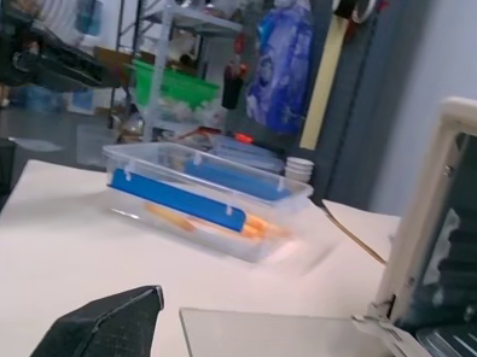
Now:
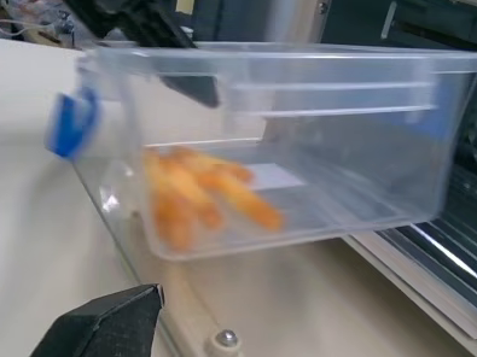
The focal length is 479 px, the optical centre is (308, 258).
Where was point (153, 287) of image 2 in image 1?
on the gripper
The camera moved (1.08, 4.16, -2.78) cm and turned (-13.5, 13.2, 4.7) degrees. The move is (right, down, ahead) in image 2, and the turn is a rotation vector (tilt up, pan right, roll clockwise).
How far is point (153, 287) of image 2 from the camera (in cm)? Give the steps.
Match in image 1: it moves with the camera, so can't triangulate
Depth by eye: about 9.7 cm
